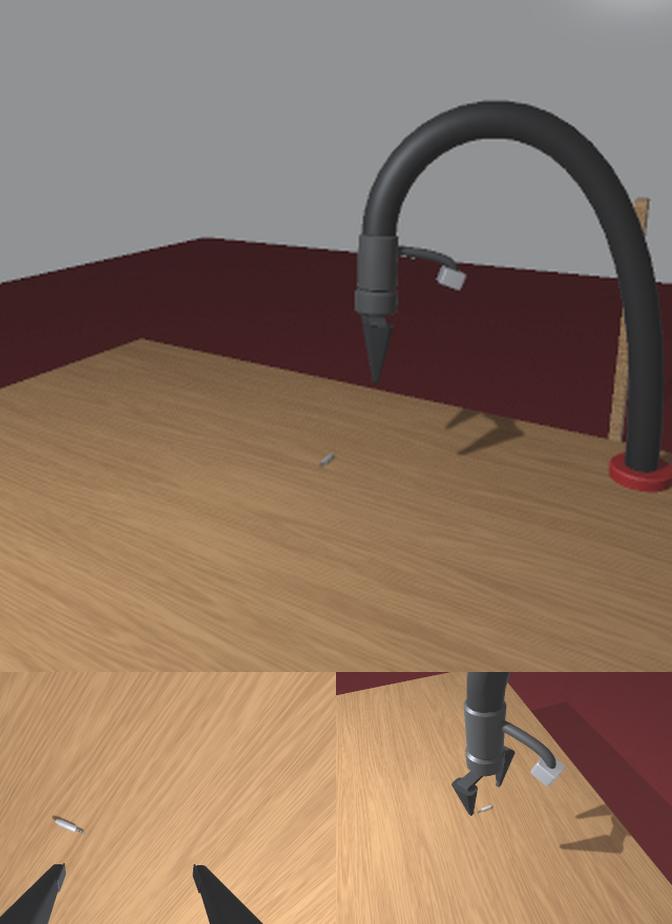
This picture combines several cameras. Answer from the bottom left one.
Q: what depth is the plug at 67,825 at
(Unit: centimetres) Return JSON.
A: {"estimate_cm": 31.6}
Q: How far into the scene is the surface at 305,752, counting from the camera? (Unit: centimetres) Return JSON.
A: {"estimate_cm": 34.7}
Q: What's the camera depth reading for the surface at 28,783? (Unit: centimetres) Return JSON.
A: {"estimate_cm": 29.0}
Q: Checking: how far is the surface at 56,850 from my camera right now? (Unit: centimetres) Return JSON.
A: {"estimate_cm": 33.7}
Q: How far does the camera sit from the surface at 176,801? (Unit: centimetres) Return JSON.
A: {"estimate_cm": 34.1}
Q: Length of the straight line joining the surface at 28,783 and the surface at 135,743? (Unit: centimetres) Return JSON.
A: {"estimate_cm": 14.3}
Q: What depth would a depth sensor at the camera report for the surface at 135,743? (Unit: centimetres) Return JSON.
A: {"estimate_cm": 29.7}
